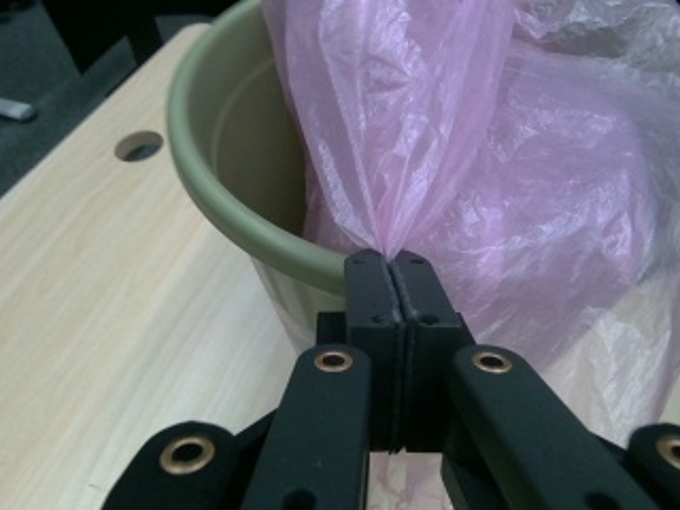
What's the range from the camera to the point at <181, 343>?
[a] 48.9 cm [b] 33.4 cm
[b] 33.4 cm
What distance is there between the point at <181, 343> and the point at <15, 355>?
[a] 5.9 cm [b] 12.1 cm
[b] 12.1 cm
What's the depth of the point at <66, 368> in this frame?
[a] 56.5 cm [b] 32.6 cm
[b] 32.6 cm
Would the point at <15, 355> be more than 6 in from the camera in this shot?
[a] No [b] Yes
[b] Yes
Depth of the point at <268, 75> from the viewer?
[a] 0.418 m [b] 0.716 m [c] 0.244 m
[c] 0.244 m
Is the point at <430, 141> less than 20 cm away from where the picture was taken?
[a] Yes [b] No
[a] Yes
